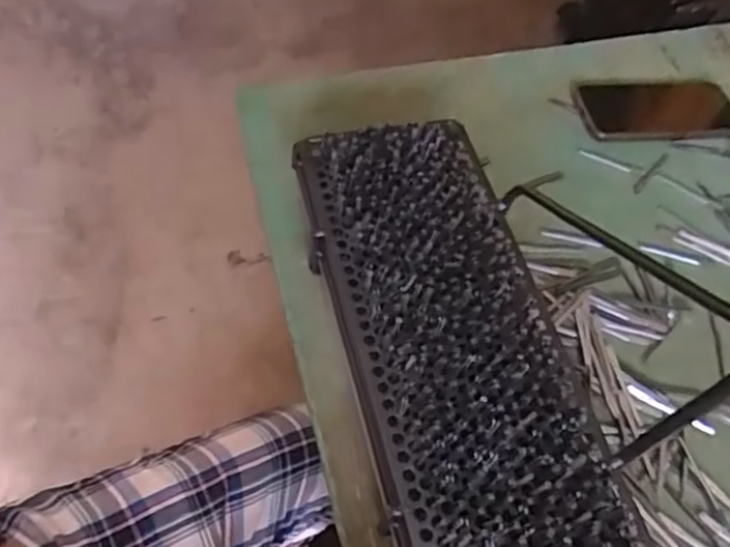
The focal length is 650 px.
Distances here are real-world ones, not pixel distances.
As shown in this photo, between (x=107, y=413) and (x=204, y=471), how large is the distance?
2.128ft

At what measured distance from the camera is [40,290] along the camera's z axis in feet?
3.956

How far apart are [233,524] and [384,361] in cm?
20.0

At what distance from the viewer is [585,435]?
16.28 inches

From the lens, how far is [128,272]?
122.3 centimetres

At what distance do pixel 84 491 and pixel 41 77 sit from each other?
4.314 ft

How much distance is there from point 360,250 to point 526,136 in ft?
0.915

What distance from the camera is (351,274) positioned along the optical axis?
481 millimetres

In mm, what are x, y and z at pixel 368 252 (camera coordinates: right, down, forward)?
(2, -16, 484)

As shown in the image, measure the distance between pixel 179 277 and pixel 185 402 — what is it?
10.13 inches

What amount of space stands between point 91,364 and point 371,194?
0.802 m

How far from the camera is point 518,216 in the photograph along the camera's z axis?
60.1 cm

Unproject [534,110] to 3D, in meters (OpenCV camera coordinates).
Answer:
(0.174, -0.167, 0.688)

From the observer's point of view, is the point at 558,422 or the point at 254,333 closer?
the point at 558,422

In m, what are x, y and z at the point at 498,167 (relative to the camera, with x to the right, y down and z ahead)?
(0.130, -0.104, 0.653)

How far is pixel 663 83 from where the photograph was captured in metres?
0.716

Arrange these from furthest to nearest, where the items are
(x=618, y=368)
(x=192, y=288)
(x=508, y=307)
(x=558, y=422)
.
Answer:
(x=192, y=288), (x=618, y=368), (x=508, y=307), (x=558, y=422)

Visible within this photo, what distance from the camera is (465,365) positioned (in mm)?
434

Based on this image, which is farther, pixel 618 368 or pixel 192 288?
pixel 192 288

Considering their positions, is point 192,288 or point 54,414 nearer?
point 54,414

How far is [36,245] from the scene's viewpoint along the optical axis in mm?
1241

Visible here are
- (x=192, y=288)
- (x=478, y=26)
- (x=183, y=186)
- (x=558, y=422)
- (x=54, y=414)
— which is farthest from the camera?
(x=478, y=26)

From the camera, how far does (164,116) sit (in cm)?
143.9
